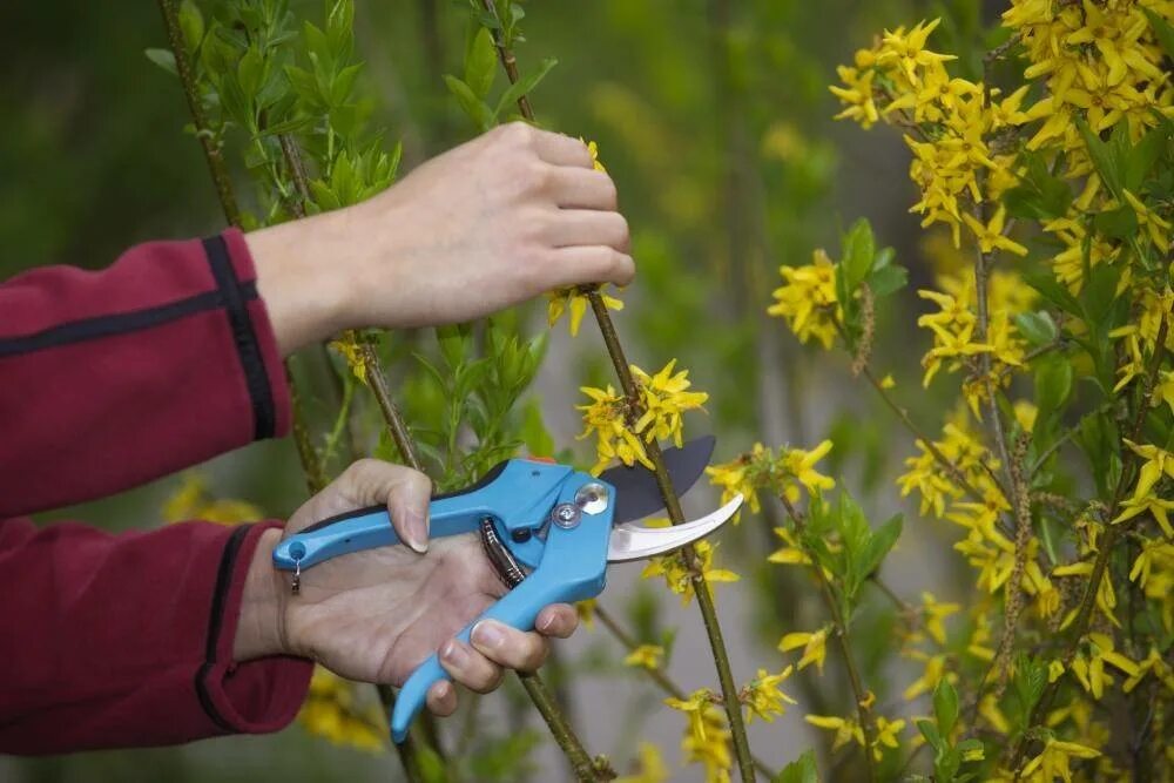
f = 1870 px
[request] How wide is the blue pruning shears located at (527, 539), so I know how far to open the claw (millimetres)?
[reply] 72 mm
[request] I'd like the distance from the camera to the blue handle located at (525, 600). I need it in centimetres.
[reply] 78.7 cm
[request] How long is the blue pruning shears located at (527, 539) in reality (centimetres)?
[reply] 20.1 cm
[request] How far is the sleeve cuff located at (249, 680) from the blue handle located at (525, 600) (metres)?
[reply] 0.181 m
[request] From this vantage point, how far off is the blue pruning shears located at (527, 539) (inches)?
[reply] 32.1 in
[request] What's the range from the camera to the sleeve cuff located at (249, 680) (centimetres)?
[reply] 89.6 cm
